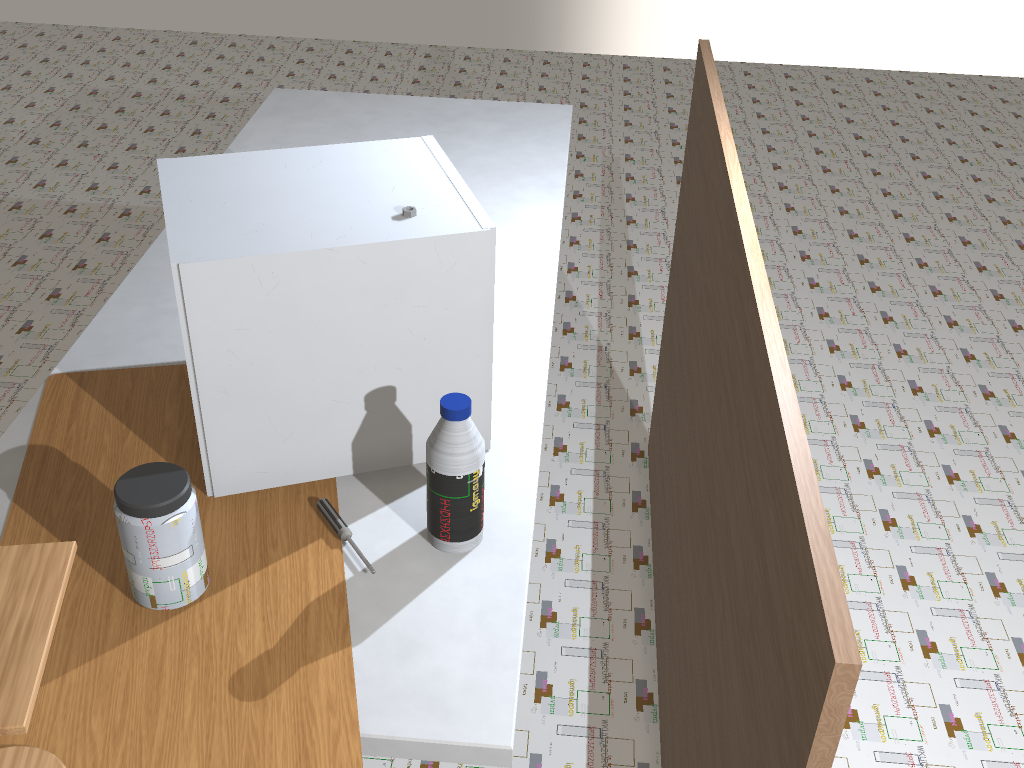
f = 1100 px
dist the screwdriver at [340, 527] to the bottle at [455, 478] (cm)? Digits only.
14.5
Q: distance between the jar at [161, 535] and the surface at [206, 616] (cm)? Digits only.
10.1
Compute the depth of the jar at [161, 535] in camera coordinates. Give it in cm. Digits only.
98.0
